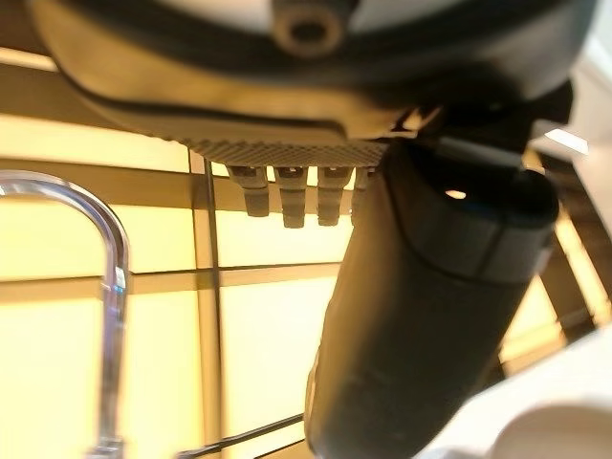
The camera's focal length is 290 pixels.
Q: How far is the spot at 428,403 from me, looking through this camera? Measure in cm. Format: JSON
A: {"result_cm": 7.6}
Q: The spot at 194,218 and the spot at 423,300: which one is nearer to the camera? Format: JSON
A: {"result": "spot at 423,300"}
Q: Which one is farther, camera-wise: the spot at 54,269 or the spot at 391,304? Format: JSON
A: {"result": "spot at 54,269"}
Q: Estimate how far from the lens the spot at 383,194 is. Measure in cm. Format: JSON
A: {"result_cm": 6.4}
Q: the depth at the spot at 324,156? Measure in cm. Format: JSON
A: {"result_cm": 7.5}
Q: How much distance lies between the spot at 391,304 and the spot at 324,156, point to point? Measure in cm. Format: JSON
A: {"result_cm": 4.0}
